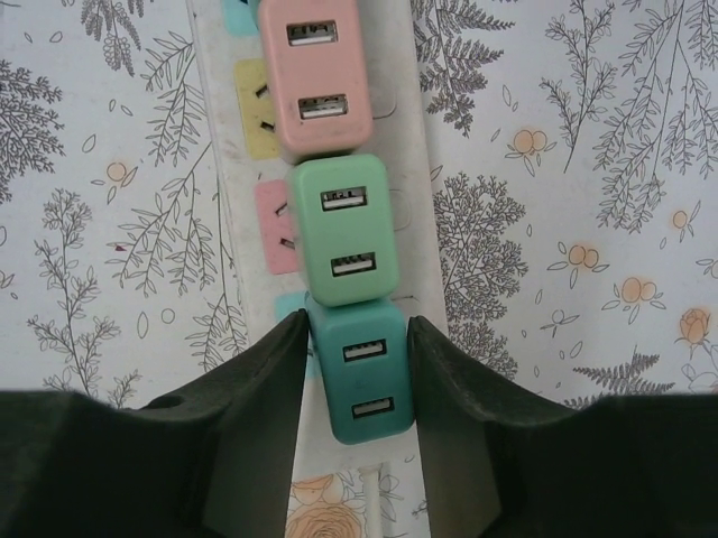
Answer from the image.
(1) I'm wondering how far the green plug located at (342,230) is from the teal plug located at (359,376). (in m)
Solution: 0.04
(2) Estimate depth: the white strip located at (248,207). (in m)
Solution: 0.18
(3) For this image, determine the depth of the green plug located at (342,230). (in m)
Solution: 0.13
